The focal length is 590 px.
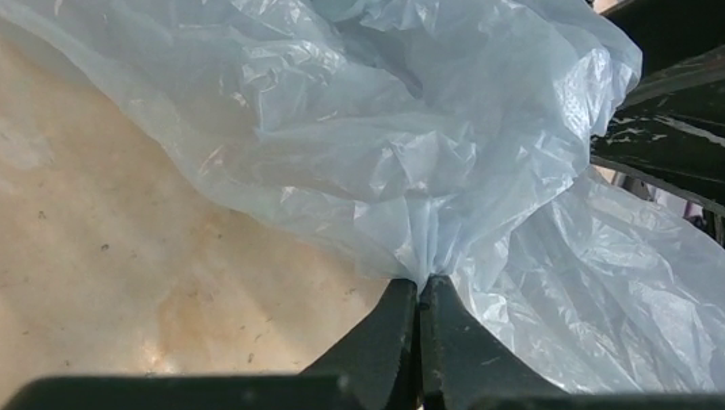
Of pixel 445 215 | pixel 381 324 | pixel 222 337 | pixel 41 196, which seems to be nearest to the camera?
pixel 381 324

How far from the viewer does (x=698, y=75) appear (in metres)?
0.165

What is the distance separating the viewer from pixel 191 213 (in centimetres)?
19.8

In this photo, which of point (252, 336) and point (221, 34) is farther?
point (252, 336)

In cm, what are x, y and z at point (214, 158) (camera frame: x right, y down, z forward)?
(-4.2, -1.3, 17.5)

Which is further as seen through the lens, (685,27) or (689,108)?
(685,27)

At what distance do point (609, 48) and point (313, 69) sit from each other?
3.27 inches

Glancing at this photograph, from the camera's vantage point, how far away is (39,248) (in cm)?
16.5

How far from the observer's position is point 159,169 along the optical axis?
19.2 cm

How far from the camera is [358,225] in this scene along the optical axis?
146 mm

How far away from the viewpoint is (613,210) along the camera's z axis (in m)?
0.182

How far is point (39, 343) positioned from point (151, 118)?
0.068 meters

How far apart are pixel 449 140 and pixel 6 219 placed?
0.116m

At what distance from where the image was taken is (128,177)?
18.5 centimetres

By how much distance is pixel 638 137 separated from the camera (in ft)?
0.603

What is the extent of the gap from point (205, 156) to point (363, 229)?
5.9 cm

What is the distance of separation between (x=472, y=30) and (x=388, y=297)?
0.082 m

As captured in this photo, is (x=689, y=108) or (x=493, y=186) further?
(x=689, y=108)

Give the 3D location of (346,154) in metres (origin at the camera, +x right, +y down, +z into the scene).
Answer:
(-0.004, -0.013, 0.152)

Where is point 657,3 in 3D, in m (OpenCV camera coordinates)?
(0.110, -0.076, 0.207)

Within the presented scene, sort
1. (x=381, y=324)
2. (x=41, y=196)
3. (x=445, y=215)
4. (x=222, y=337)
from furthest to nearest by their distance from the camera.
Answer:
(x=222, y=337) → (x=41, y=196) → (x=445, y=215) → (x=381, y=324)

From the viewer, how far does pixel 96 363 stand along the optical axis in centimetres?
17.0

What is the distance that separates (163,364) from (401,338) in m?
0.113
